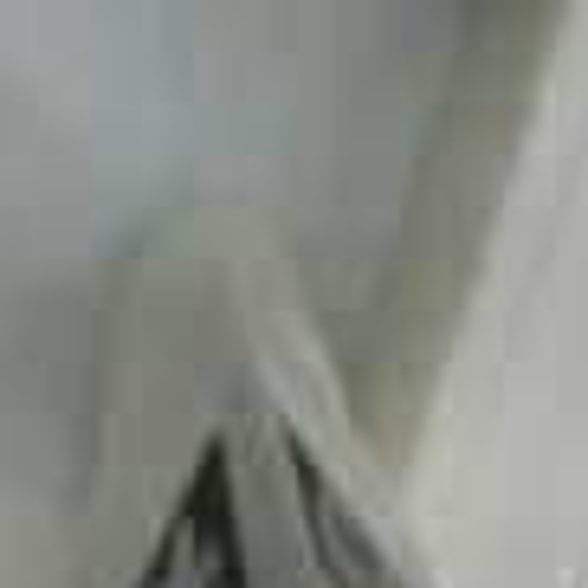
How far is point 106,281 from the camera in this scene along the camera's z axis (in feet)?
0.485

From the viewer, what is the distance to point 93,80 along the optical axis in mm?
143

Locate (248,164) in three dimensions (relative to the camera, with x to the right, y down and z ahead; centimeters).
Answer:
(-0.7, -1.1, 14.9)

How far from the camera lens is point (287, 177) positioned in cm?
15.0

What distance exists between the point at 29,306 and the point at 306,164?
0.139ft

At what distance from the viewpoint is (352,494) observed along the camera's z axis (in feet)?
0.363

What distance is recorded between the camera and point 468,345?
0.131m

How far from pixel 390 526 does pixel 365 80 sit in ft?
0.144

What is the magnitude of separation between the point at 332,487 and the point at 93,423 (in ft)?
0.189

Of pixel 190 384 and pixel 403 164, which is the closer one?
pixel 190 384

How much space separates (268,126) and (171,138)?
0.047 ft

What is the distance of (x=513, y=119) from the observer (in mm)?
131

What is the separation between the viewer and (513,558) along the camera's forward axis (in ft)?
0.446

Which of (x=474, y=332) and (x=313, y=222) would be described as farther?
(x=313, y=222)

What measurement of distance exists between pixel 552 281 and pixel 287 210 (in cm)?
3.9

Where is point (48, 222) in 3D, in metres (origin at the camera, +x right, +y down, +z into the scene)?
(-0.035, -0.006, 0.145)

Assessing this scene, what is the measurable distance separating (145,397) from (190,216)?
0.027m

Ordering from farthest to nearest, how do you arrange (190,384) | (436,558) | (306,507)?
(436,558), (190,384), (306,507)

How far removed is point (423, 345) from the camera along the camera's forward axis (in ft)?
0.448

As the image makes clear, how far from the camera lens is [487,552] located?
5.33 inches

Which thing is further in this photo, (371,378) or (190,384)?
(371,378)

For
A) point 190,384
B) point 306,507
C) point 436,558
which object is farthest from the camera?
point 436,558

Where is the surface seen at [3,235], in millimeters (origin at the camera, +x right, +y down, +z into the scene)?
(-42, -5, 144)
